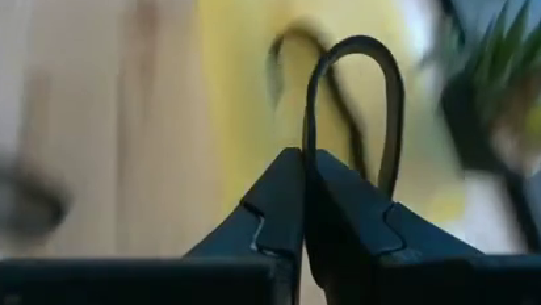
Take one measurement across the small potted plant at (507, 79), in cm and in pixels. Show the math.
Actual size ≈ 12.0 cm
Opposite edges: (493, 171), (518, 11)
Size in the image = √((518 - 493)² + (171 - 11)²) = 162 px
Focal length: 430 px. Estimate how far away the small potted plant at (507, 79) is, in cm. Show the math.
Depth = focal length · actual size / size in the image = 430 · 12.0 / 162 = 31.9 cm
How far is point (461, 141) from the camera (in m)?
0.331
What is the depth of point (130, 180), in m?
0.207
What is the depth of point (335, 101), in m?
0.306
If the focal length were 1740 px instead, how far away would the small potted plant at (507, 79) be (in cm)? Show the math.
Depth = focal length · actual size / size in the image = 1740 · 12.0 / 162 = 128.9 cm
